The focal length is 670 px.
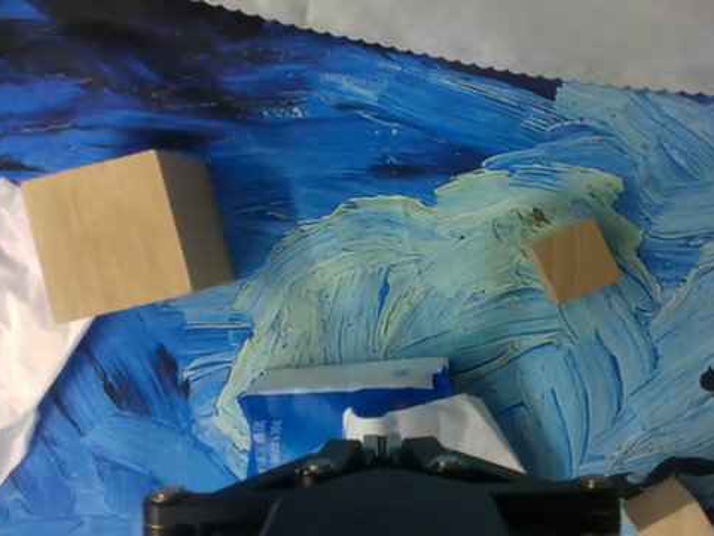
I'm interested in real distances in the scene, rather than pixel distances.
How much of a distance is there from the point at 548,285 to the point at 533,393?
0.059 m

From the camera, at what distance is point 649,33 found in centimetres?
30.4

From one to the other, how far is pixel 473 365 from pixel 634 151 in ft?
0.418

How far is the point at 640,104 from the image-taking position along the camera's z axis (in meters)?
0.310

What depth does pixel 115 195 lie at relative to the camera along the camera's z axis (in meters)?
0.278

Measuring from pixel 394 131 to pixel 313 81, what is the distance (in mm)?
46

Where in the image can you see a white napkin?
(438, 426)

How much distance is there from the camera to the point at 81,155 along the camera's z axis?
33.5 cm

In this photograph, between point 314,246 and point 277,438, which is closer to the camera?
point 277,438

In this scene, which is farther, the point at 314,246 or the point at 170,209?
the point at 314,246

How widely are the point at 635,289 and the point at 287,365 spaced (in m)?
0.173

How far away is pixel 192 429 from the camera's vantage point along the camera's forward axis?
341 millimetres

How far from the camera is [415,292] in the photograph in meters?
0.326

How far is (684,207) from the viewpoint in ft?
1.021

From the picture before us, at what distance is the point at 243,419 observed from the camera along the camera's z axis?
1.108ft

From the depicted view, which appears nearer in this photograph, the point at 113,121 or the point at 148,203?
the point at 148,203

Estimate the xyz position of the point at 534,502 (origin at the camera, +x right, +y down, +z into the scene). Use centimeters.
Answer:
(3.0, 4.0, 11.3)

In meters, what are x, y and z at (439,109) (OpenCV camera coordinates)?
(0.039, -0.076, 0.319)
